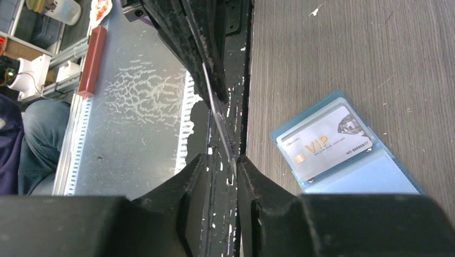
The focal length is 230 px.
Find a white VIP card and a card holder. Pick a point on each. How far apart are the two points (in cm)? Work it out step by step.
White VIP card: pixel (332, 139), depth ≈ 26.6 cm
Card holder: pixel (342, 161), depth ≈ 26.2 cm
Gap across the image ≈ 2.7 cm
Depth gap = 26.6 - 26.2 = 0.4 cm
Total distance = √(gap across the image² + depth gap²) = √(2.7² + 0.4²) = 2.7 cm
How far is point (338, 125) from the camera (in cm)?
26.4
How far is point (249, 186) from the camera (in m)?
0.092
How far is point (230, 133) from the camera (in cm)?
36.6
